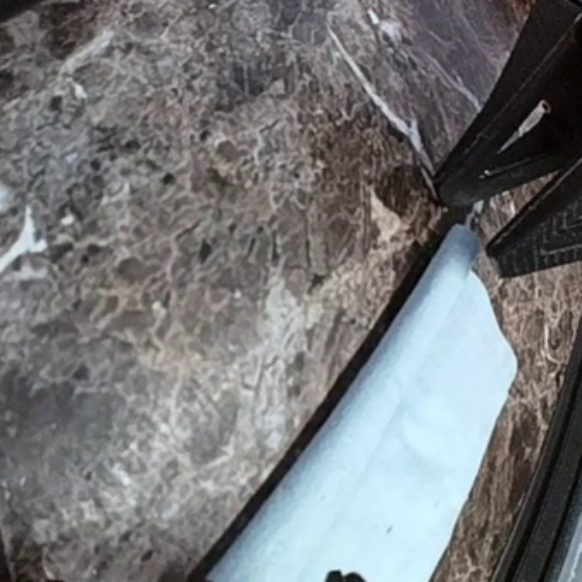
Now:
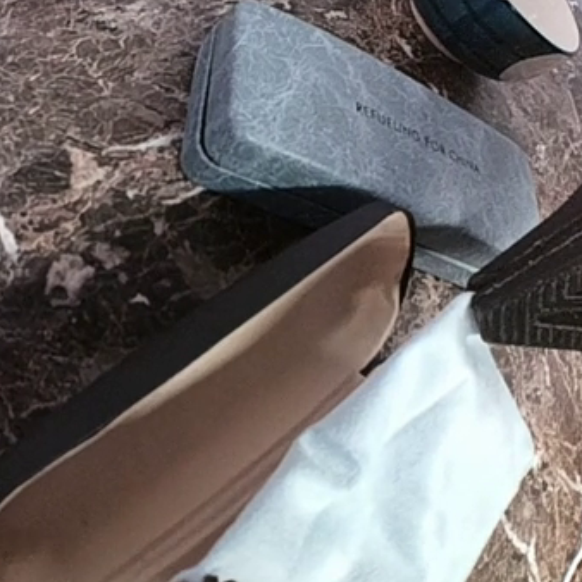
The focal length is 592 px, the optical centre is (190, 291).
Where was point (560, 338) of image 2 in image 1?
moved
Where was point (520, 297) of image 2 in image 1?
moved
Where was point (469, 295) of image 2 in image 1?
moved
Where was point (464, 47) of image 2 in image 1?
out of view
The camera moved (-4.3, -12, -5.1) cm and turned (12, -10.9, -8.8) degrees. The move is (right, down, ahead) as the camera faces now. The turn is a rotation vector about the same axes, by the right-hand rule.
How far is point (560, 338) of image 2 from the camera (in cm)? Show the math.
Match in image 1: it moved, so can't triangulate
Depth ≈ 13.7 cm
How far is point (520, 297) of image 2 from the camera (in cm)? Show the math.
Match in image 1: it moved, so can't triangulate
Depth ≈ 13.3 cm
